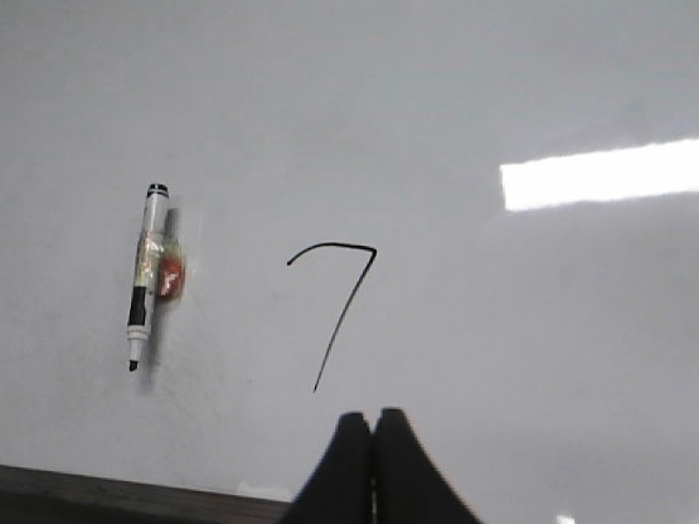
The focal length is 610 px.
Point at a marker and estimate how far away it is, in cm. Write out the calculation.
Position in the image: (149, 246)
Opposite edges: (132, 371), (158, 184)
Apparent size = √((158 − 132)² + (371 − 184)²) = 189 px
Physical size ≈ 13.5 cm
Distance = focal length × physical size / apparent size = 610 × 13.5 / 189 = 43.6 cm
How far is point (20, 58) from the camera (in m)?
0.61
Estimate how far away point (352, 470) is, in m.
0.09
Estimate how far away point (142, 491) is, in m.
0.39
